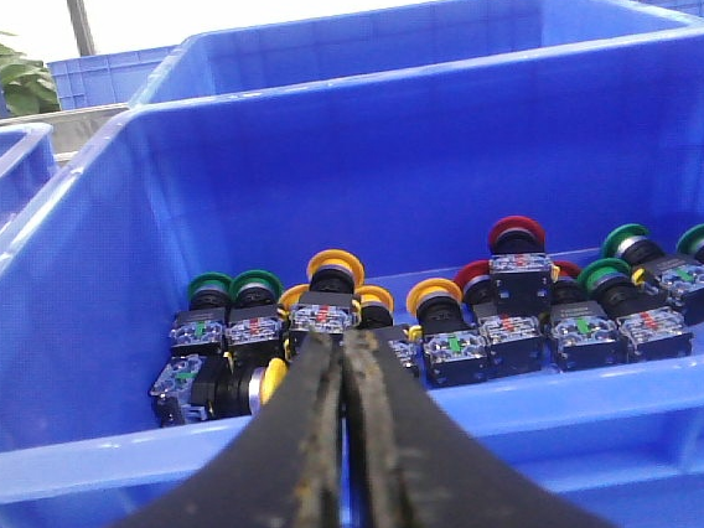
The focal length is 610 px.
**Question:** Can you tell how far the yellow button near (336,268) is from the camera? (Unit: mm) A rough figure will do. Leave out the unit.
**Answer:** 392

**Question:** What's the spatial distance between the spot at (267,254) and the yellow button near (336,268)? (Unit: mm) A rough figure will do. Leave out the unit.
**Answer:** 87

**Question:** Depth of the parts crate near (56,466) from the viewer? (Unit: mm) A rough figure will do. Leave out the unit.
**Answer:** 159

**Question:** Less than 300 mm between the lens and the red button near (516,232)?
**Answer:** no

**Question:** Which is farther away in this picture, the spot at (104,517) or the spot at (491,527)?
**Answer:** spot at (104,517)

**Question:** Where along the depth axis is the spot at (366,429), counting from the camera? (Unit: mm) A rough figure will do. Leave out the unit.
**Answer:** 82

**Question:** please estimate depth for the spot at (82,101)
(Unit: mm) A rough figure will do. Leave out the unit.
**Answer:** 1423

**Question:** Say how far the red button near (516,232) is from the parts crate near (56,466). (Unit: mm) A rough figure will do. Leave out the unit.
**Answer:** 327

